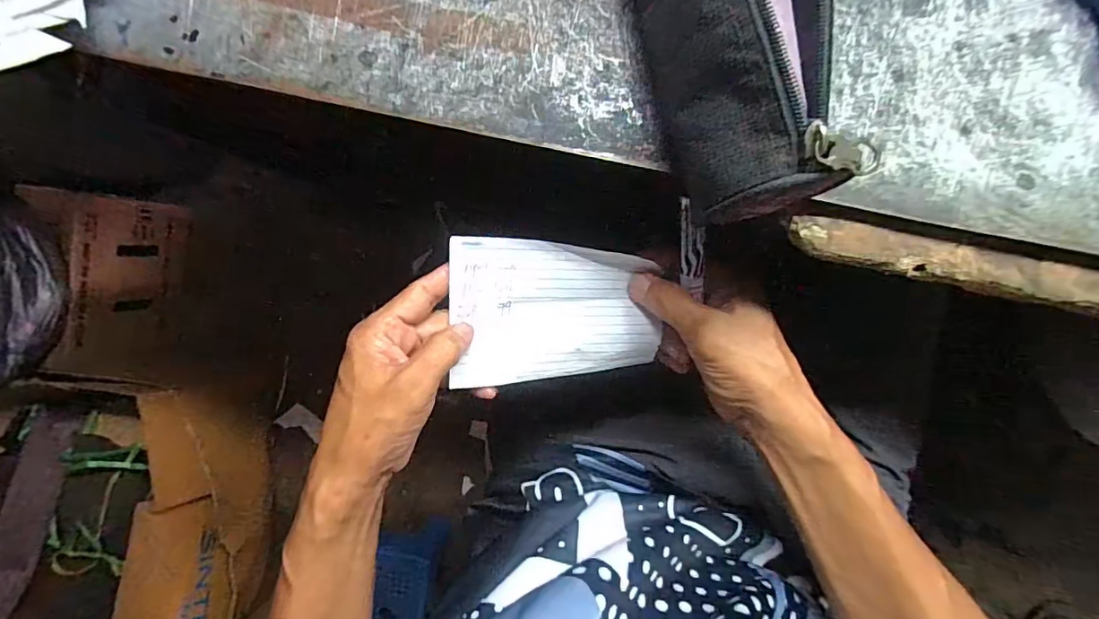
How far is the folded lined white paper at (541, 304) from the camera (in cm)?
33.9
